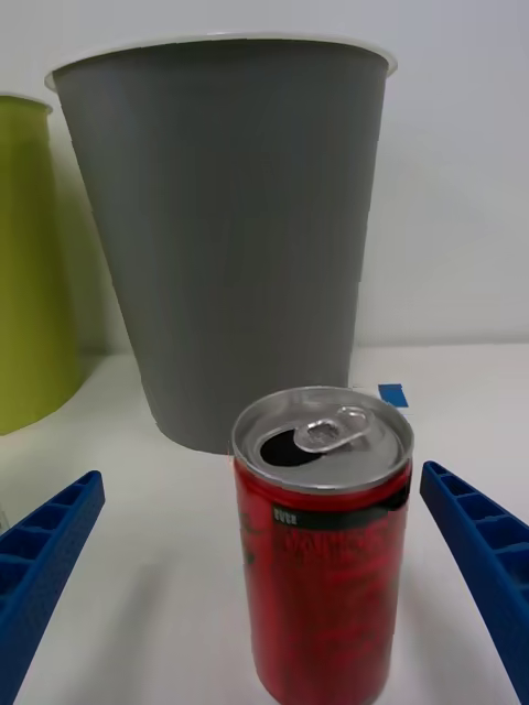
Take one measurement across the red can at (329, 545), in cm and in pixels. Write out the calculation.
Physical span ≈ 4.7 cm
Edge pixels: (243, 545), (402, 545)
Span in the image = 402 - 243 = 159 px
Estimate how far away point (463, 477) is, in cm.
26.0
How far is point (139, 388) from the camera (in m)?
0.39
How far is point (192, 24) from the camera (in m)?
0.34
